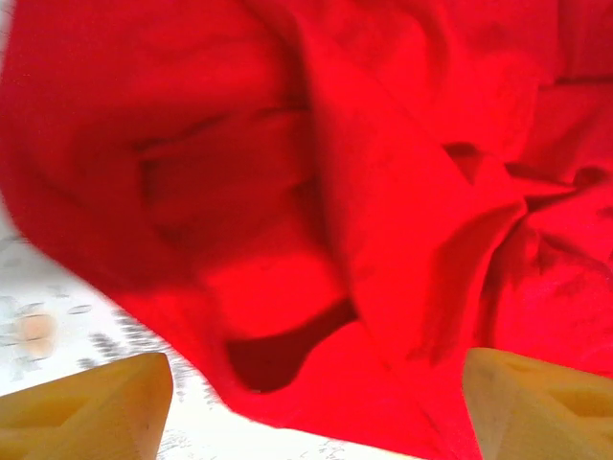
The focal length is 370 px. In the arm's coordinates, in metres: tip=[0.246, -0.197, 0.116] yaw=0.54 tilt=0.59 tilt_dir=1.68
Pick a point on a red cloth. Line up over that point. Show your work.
Red cloth: at (337, 195)
Going straight down, the gripper lands at: (266, 316)
Offset right in the image ≈ 0.026 m
Offset up in the image ≈ 0.053 m
Image right, in the arm's axes = (cos(yaw), sin(yaw)) = (cos(0.54), sin(0.54)) = (0.858, 0.514)
Image up, in the arm's axes = (-sin(yaw), cos(yaw)) = (-0.514, 0.858)
Move = offset right × image right + offset up × image up = 0.026 × (0.858, 0.514) + 0.053 × (-0.514, 0.858) = (-0.005, 0.059) m
New position = tip + move = (0.246, -0.197) + (-0.005, 0.059) = (0.241, -0.138) m
Length of the move = √((-0.005)² + 0.059²) = 0.059 m
Lined up to begin with (within 0.02 m)? 0.059 ≥ 0.02, so no
